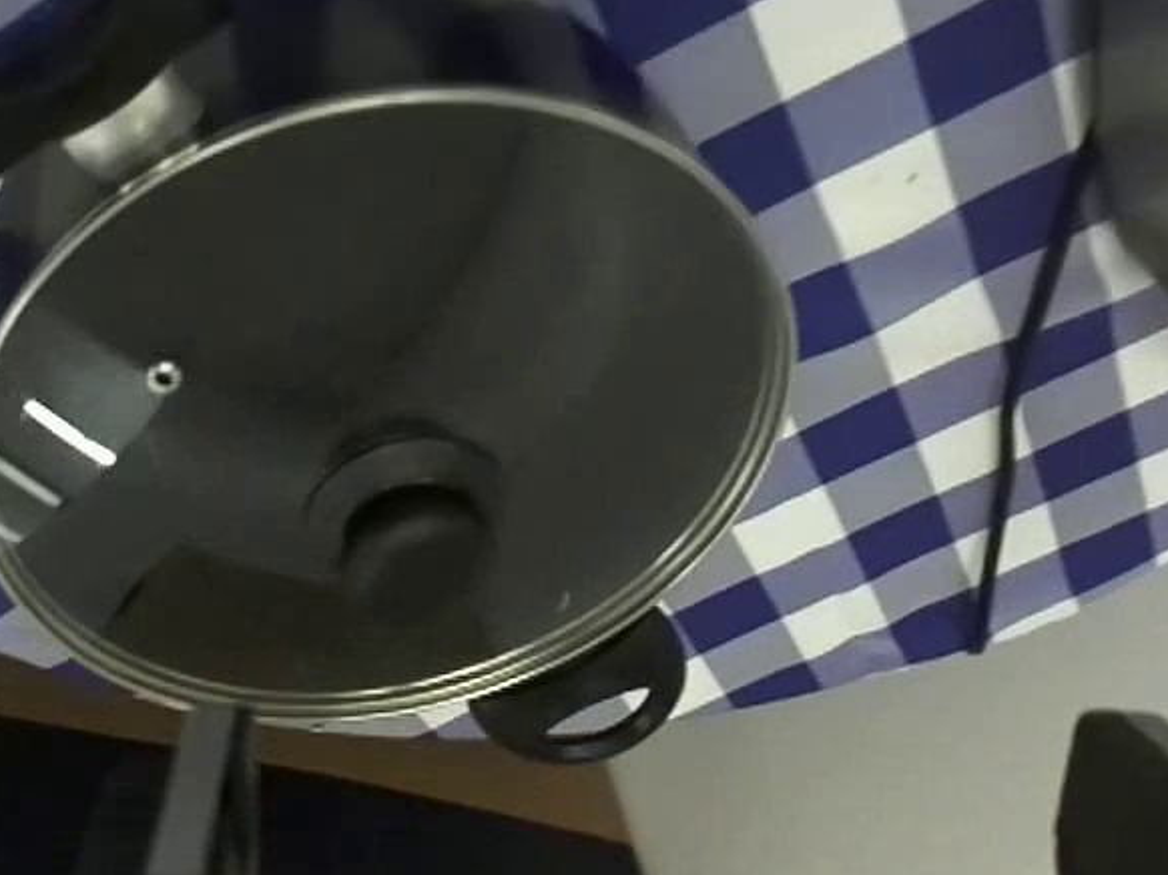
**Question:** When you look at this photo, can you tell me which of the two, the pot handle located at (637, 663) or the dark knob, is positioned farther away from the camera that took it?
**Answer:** That would be the pot handle.

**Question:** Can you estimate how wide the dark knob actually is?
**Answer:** About 4.1 cm, judging by the image.

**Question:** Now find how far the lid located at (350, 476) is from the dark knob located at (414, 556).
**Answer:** I get 2.8 cm.

